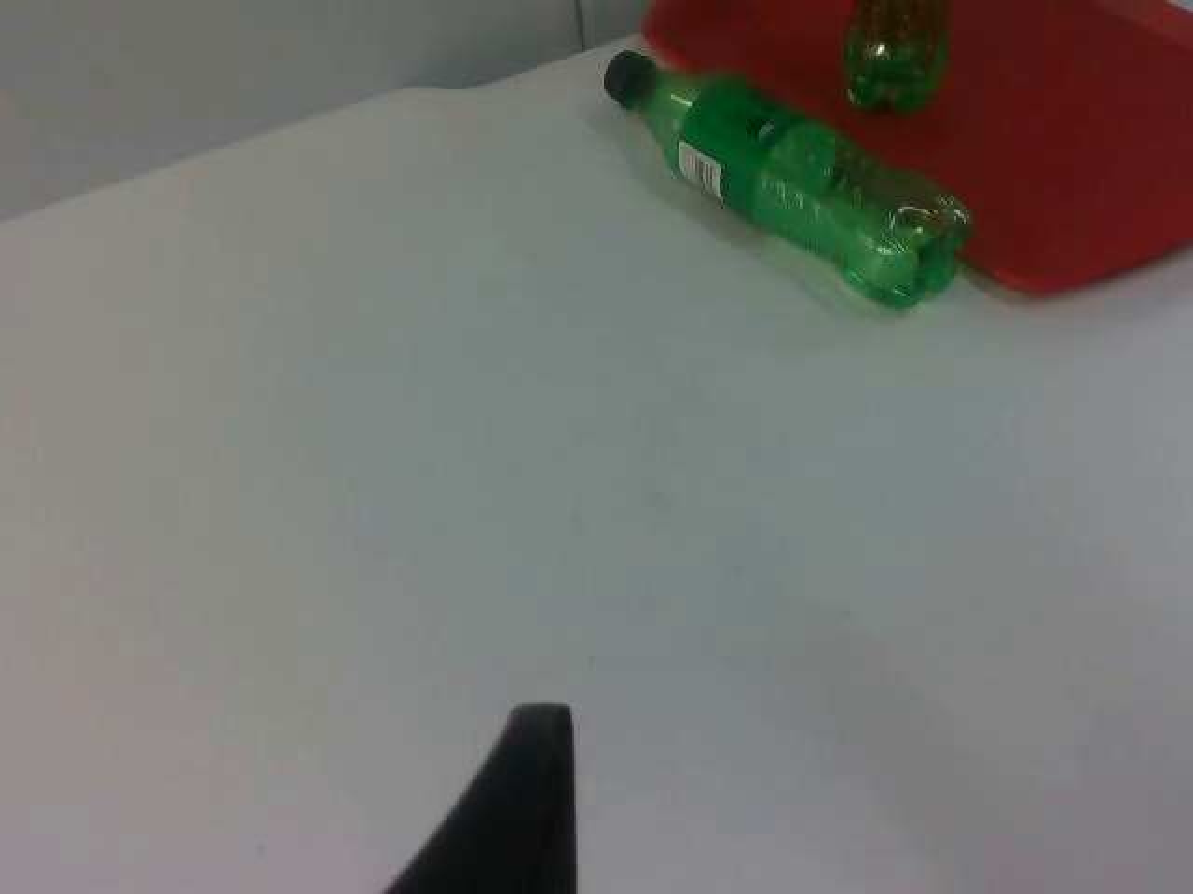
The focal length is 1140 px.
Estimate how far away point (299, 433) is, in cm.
55.0
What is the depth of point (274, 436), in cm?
54.9
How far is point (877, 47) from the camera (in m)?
0.649
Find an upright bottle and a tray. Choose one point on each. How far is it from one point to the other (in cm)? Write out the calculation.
Upright bottle: at (891, 53), depth ≈ 64.7 cm
Tray: at (1083, 170), depth ≈ 62.5 cm
Offset across the image ≈ 12.2 cm
Depth offset = 64.7 − 62.5 = 2.2 cm
Straight-line distance = √(offset across the image² + depth offset²) = √(12.2² + 2.2²) = 12.4 cm
